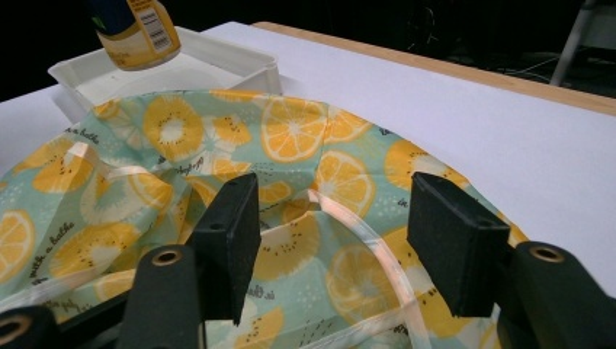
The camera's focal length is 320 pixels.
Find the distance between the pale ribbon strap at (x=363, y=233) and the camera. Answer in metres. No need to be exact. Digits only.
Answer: 0.14
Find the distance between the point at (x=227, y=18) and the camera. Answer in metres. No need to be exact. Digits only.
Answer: 1.29
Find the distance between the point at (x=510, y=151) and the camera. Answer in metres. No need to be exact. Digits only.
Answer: 0.26
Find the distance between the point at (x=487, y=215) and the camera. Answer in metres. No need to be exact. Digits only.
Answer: 0.07
